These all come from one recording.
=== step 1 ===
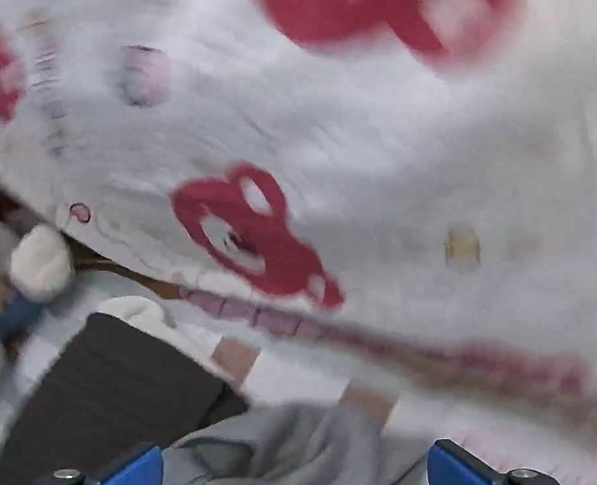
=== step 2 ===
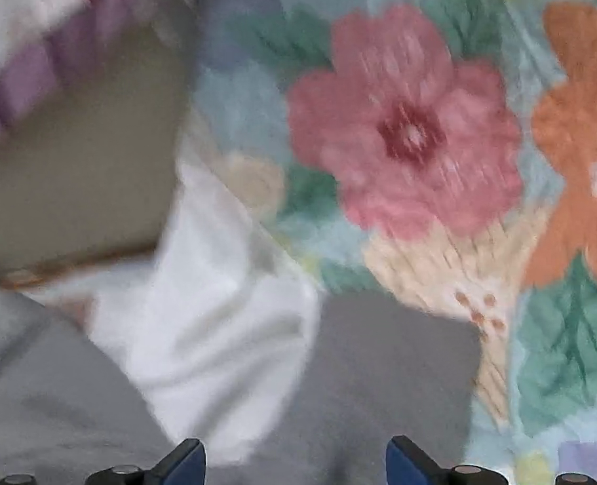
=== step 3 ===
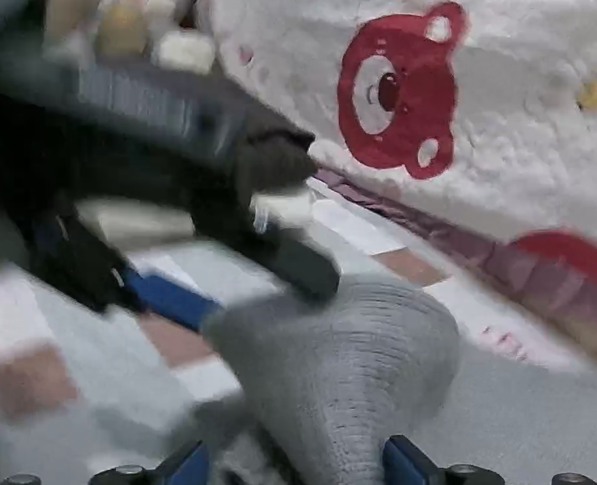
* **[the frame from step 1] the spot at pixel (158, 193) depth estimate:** 59.6 centimetres
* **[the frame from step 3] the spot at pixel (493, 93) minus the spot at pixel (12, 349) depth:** 19.8 centimetres
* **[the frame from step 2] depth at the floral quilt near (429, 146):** 30.0 centimetres
